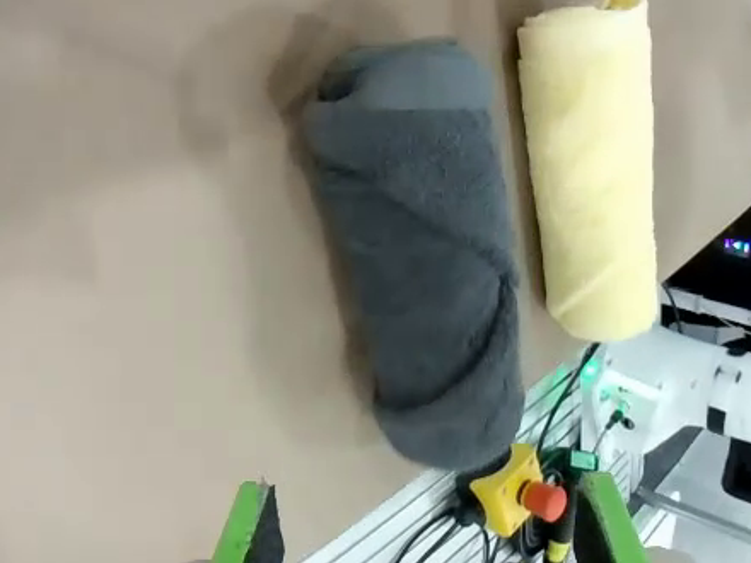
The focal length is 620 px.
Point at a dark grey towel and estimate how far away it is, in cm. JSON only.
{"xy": [398, 120], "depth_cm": 22.2}
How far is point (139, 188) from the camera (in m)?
0.22
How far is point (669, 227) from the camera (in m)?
0.56
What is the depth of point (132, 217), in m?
0.22
